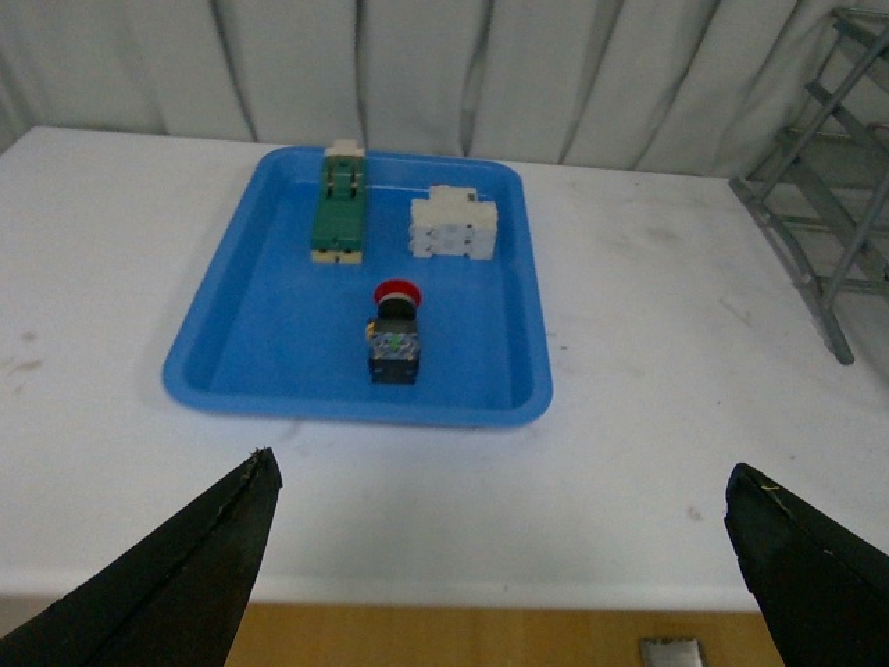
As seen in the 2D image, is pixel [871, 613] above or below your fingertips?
Pixel [871, 613] appears below the fingertips in the 2D image.
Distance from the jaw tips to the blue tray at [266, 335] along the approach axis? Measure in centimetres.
Roughly 30 cm ahead of the tips.
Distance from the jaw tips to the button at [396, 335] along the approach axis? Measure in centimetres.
Roughly 27 cm ahead of the tips.
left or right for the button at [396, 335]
Should be left.
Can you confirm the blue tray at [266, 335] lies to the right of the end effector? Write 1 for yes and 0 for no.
0
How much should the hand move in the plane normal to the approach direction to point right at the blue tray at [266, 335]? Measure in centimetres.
It's 15 cm left and 14 cm down.
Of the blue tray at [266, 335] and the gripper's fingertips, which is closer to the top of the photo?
The blue tray at [266, 335] is closer to the top edge than the gripper's fingertips.
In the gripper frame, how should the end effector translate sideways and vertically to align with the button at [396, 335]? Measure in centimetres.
Go 4 cm left and 13 cm down.
